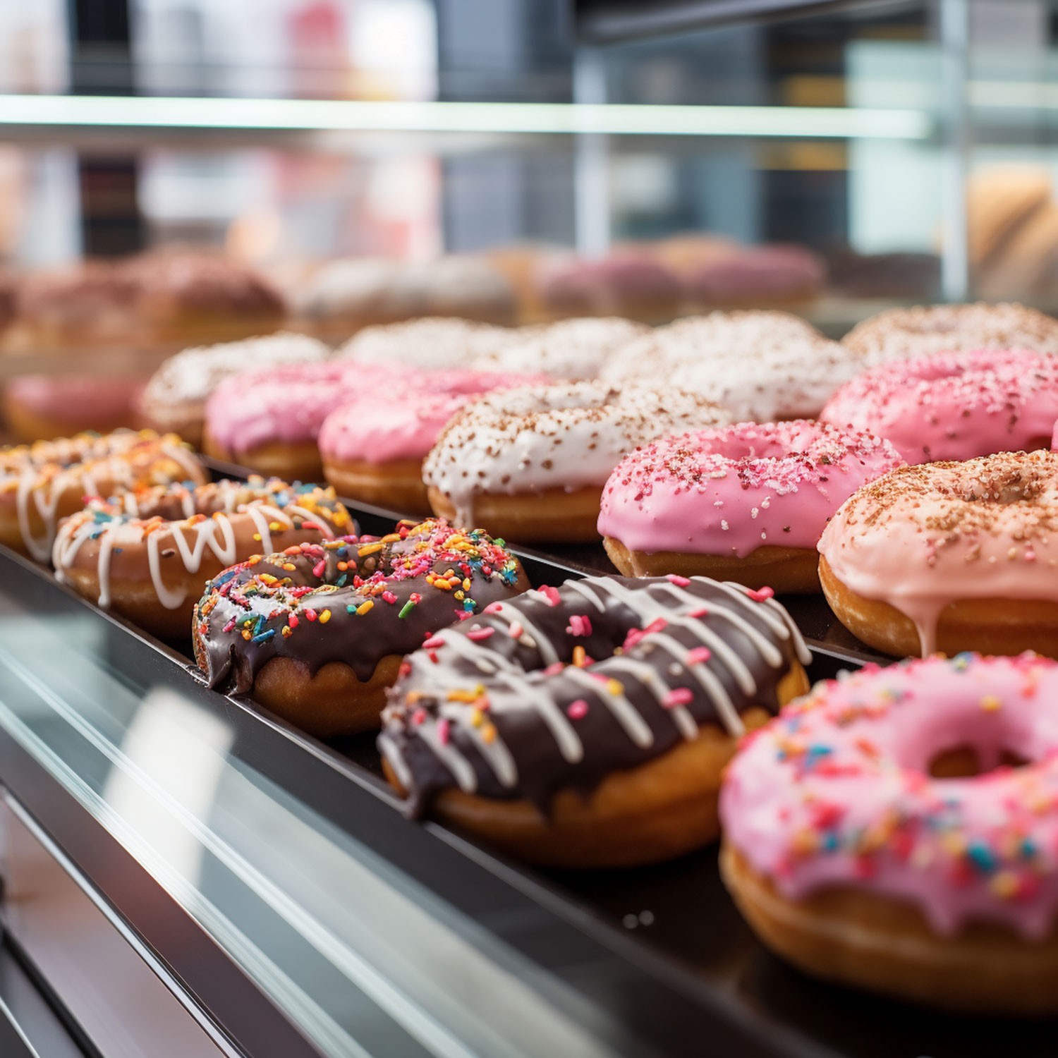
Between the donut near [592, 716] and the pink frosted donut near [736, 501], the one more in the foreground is the donut.
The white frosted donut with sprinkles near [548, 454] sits 57.5 centimeters from the camera.
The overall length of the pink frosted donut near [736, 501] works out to 8.4 centimeters.
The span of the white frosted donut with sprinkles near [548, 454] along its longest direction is 9.0 centimeters.
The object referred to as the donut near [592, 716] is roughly 9.2 centimeters long.
